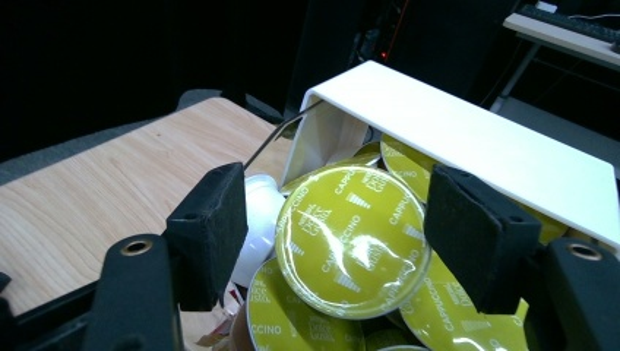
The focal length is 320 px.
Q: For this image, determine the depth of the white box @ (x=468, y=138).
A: 14.8 centimeters
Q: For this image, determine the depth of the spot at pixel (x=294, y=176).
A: 17.5 centimeters
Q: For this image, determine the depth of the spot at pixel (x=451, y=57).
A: 135.9 centimeters
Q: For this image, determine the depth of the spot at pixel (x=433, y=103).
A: 16.7 centimeters
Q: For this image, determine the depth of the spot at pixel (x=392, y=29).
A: 167.0 centimeters
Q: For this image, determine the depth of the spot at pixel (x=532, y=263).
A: 6.5 centimeters
